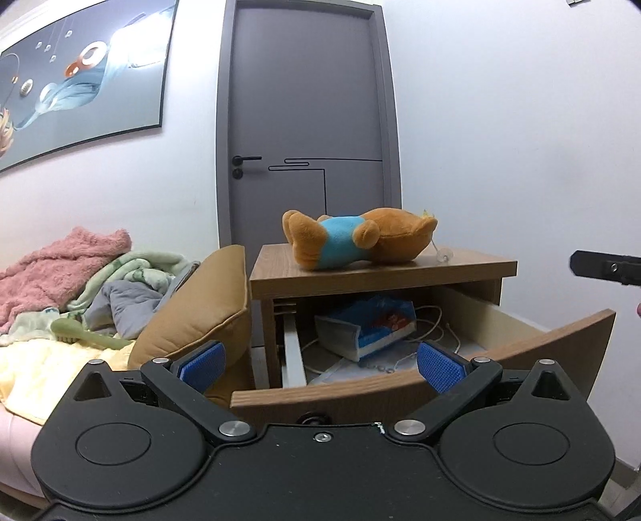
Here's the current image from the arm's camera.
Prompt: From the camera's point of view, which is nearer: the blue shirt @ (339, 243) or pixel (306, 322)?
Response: blue shirt @ (339, 243)

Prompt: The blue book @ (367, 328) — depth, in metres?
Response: 0.438

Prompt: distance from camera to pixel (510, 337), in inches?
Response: 14.5

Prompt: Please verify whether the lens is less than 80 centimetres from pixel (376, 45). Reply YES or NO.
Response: NO

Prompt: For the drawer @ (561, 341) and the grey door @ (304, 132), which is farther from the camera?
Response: grey door

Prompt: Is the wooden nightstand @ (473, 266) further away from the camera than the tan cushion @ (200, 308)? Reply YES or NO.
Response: YES

